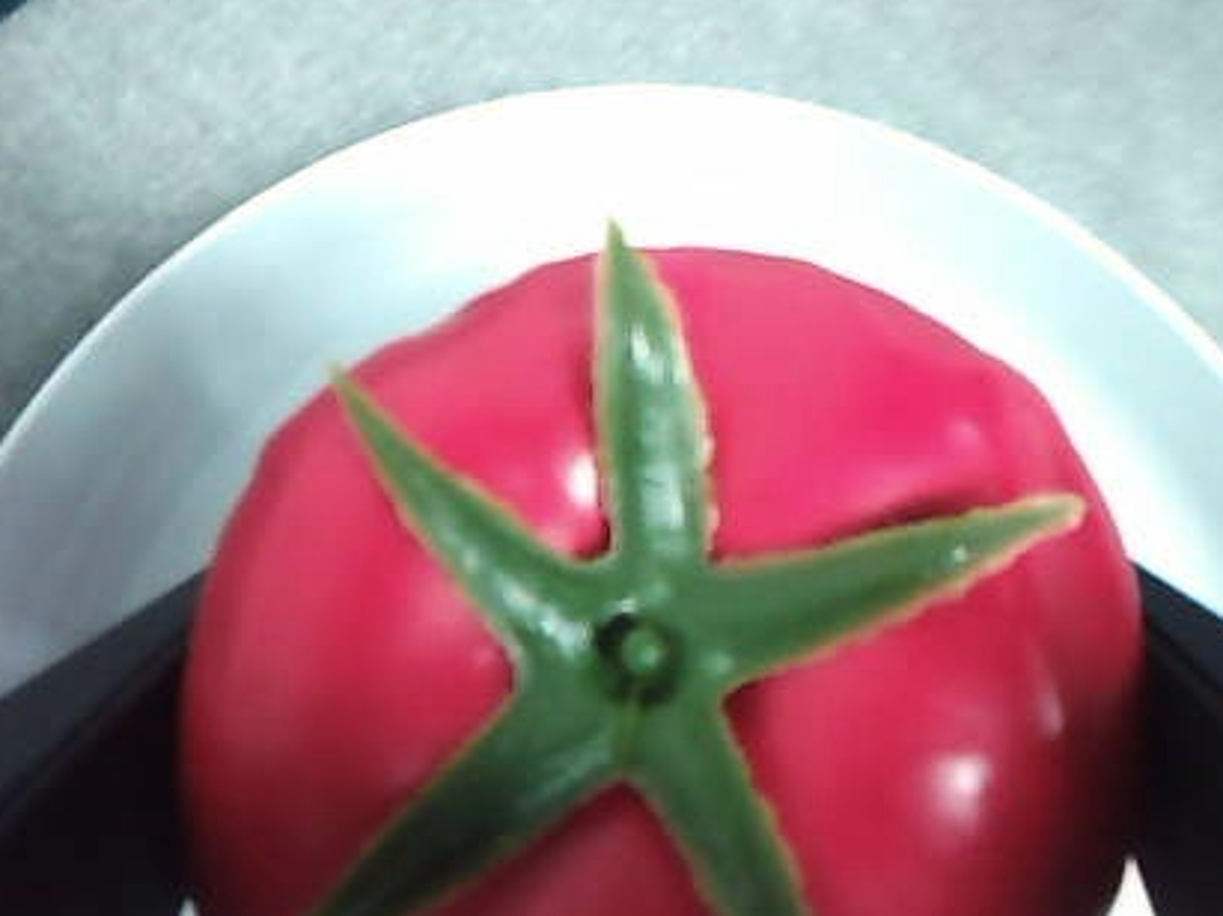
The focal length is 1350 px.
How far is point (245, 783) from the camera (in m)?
0.10
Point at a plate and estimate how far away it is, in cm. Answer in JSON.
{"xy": [105, 489], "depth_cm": 16.8}
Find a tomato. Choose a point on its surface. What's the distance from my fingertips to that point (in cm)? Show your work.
Where the fingertips would meet: at (679, 591), depth ≈ 12.3 cm
Tomato: at (938, 753), depth ≈ 9.6 cm
Ahead = object depth − fingertip depth = 9.6 − 12.3 = -2.7 cm
Right of the fingertips ≈ 1.8 cm
Down from the fingertips ≈ 0.5 cm
Straight-line distance = √(ahead² + right² + down²) = √((-2.7)² + 1.8² + 0.5²) = 3.3 cm
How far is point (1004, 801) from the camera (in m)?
0.10
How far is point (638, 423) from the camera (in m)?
0.10
